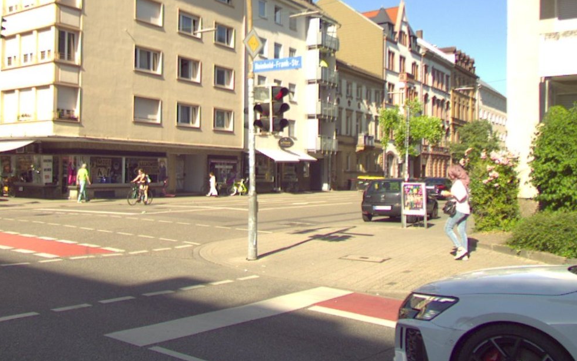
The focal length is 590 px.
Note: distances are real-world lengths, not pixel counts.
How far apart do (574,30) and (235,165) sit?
2521 centimetres

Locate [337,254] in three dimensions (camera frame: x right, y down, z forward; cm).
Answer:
(92, 141, 1218)

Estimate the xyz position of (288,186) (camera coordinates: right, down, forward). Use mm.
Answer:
(-113, 423, 45735)

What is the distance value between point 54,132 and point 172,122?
28.8 ft

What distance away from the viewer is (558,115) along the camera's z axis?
1594 centimetres

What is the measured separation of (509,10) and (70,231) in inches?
542

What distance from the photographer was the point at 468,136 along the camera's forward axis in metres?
75.1

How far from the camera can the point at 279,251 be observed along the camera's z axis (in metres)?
12.5

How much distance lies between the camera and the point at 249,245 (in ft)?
43.7

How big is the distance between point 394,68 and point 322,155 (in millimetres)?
21855

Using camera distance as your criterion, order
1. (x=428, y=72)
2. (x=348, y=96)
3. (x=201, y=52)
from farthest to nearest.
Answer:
(x=428, y=72) → (x=348, y=96) → (x=201, y=52)

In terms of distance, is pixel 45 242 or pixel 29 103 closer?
pixel 45 242

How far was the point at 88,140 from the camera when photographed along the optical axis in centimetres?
2818

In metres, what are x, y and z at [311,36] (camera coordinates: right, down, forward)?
(1.76, -11.33, 48.31)

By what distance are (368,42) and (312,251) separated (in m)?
53.9

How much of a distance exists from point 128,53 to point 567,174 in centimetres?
2332

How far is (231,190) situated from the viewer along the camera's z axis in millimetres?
39336

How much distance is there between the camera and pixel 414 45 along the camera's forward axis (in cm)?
7251

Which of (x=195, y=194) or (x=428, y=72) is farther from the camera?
(x=428, y=72)

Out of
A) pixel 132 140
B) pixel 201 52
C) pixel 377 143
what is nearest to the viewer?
pixel 132 140

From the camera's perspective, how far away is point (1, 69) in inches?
1119

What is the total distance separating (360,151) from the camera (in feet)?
186

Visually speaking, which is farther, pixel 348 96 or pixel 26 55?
pixel 348 96
